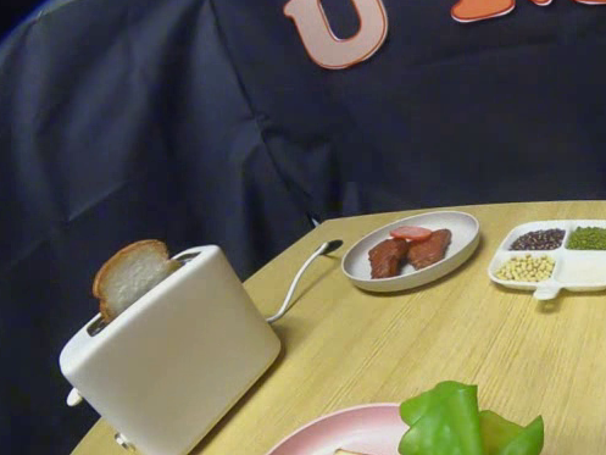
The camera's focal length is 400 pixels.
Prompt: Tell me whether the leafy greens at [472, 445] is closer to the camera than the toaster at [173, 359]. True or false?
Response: true

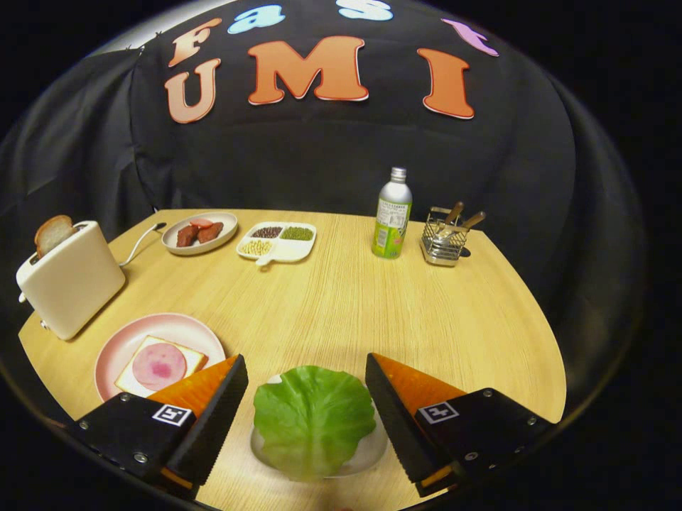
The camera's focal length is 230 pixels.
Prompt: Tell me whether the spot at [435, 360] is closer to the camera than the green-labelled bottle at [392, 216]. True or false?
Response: true

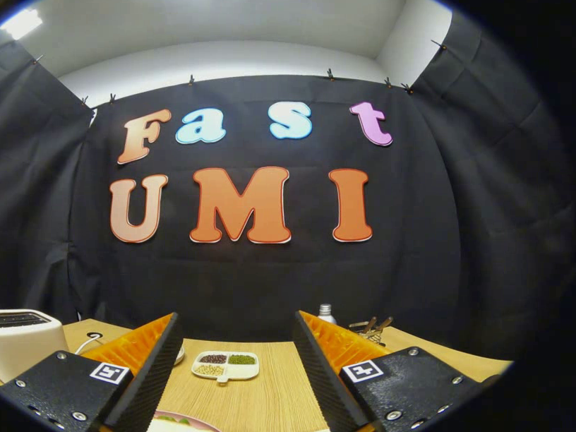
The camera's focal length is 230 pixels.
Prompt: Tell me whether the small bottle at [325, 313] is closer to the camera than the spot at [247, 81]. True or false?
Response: true

